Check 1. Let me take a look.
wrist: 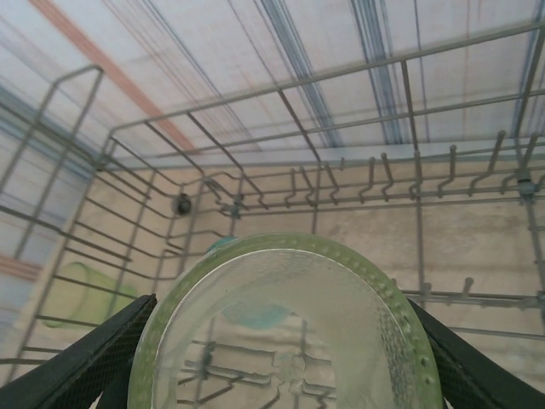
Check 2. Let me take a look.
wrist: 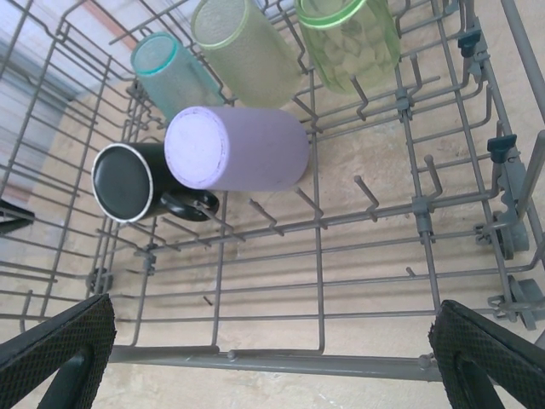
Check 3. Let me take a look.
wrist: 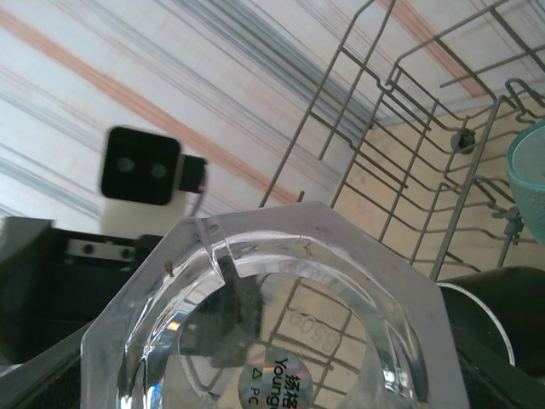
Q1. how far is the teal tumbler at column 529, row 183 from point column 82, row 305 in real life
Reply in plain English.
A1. About 27.2 cm.

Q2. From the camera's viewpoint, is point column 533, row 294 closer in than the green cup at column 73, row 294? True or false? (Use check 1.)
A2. True

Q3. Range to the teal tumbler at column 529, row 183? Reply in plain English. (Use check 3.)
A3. Estimated at 21.2 cm.

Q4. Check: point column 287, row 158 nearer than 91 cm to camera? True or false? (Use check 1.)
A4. True

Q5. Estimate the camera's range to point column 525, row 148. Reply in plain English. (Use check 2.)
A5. Around 27.5 cm.

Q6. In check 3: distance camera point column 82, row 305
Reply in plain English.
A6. I'd say 16.8 cm.

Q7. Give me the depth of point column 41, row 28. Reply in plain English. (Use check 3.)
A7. Somewhere near 59.9 cm.

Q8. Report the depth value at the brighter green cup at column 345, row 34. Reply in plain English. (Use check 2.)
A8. It's 26.5 cm away.

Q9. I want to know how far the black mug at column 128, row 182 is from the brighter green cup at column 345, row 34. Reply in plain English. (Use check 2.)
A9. 23.8 cm

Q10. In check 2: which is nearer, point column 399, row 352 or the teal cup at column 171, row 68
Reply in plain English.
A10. It looks like point column 399, row 352 is nearer.

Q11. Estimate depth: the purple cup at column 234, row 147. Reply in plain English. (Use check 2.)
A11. Depth: 24.1 cm.

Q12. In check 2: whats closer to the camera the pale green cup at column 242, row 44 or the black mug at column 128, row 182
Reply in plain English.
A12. That's the pale green cup.

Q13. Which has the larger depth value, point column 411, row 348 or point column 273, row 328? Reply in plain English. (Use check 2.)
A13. Point column 273, row 328 is further.

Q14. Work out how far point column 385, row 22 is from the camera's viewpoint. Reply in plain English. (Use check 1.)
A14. Approximately 30.0 cm.

